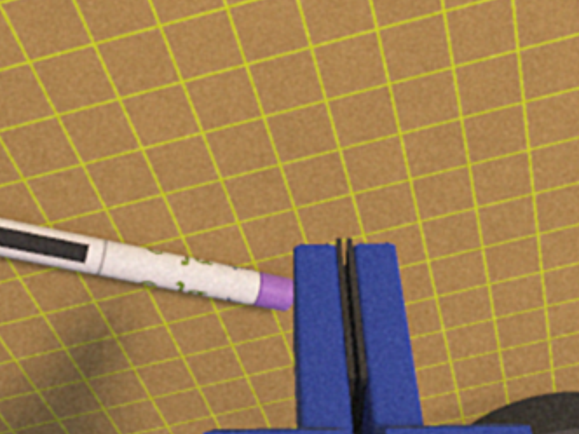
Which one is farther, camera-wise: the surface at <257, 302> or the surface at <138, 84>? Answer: the surface at <257, 302>
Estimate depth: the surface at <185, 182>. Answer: 0.265 m
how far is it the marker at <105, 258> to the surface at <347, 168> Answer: 0.080 m
